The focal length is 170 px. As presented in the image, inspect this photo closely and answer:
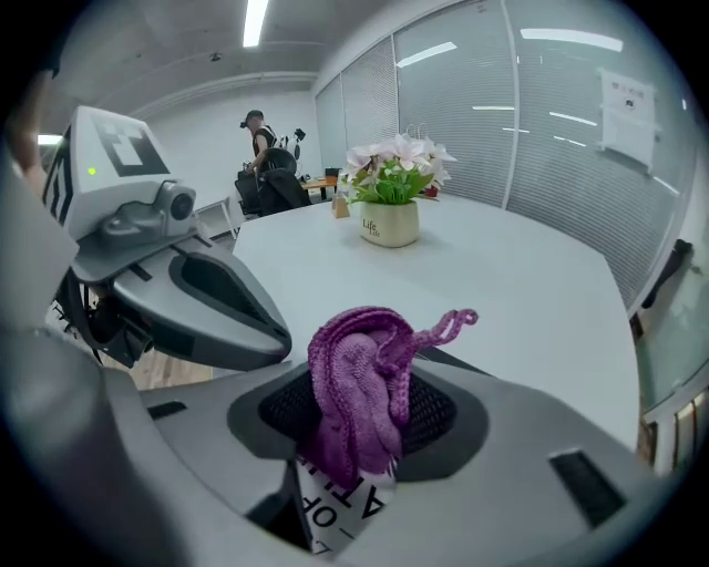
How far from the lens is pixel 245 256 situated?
1.076 feet

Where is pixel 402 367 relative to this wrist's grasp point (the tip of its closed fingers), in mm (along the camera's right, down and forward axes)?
(31, -8, -28)

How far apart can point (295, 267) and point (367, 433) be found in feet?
0.82

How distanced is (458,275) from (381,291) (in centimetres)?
12.2

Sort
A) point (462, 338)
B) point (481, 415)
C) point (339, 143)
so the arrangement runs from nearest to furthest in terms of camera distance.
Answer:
1. point (481, 415)
2. point (462, 338)
3. point (339, 143)

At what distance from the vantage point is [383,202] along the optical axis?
0.28 metres

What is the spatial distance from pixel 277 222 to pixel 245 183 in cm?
300.9

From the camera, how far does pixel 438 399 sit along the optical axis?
0.06 metres

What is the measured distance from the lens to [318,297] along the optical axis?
0.684 ft

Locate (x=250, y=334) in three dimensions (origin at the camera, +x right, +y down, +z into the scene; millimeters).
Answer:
(-57, 30, 79)

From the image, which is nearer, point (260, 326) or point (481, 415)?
point (481, 415)

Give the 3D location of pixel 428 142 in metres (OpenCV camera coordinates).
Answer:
(0.116, -0.221, 0.215)

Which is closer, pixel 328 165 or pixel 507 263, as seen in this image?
pixel 507 263

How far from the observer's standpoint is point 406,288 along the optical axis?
21.1cm

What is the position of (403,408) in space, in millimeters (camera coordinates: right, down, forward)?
(25, 67, 73)

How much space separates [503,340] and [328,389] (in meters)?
0.17

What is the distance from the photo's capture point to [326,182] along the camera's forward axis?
5.366 feet

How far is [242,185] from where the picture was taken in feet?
8.06

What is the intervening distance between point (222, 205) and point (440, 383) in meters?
3.73

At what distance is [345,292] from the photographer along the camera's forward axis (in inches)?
8.35

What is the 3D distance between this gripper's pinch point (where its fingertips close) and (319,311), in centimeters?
9.0

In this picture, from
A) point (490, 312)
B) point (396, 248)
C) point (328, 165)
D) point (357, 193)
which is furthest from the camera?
point (328, 165)

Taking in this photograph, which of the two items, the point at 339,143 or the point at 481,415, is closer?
the point at 481,415

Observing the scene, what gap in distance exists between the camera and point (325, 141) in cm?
250.8

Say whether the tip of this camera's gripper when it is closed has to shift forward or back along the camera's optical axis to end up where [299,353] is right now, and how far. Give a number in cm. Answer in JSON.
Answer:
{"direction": "forward", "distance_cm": 3.7}

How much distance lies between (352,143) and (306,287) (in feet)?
8.43

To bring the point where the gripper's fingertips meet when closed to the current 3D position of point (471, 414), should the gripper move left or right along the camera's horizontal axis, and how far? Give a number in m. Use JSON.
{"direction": "right", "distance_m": 0.049}
